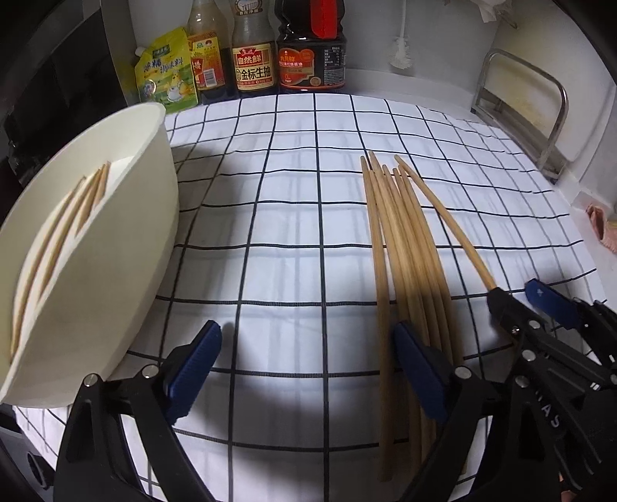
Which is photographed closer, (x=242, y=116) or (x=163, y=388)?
(x=163, y=388)

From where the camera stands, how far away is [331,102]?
0.797 feet

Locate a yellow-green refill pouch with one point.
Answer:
(164, 73)

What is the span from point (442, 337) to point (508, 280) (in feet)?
0.274

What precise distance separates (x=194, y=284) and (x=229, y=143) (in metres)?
0.165

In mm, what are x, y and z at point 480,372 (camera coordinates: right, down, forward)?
(100, 66, 98)

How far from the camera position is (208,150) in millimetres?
218

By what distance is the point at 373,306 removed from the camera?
0.125m

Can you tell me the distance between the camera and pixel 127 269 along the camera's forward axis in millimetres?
85

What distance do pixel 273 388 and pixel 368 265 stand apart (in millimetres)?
88

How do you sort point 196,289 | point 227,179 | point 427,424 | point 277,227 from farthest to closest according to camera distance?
point 227,179 → point 277,227 → point 196,289 → point 427,424

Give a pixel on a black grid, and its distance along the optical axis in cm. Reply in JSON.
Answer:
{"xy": [293, 216], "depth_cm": 16.1}

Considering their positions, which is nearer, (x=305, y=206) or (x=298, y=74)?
(x=305, y=206)

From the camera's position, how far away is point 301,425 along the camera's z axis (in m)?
0.092

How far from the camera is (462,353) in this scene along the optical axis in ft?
0.348

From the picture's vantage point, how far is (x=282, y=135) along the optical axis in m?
0.225

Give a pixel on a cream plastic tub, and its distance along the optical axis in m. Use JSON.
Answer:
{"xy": [116, 278], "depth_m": 0.078}

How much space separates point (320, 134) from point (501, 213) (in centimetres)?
20.0

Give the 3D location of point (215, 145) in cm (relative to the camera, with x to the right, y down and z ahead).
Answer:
(-10.1, -12.5, 22.3)

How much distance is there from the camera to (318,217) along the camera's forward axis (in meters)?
0.160
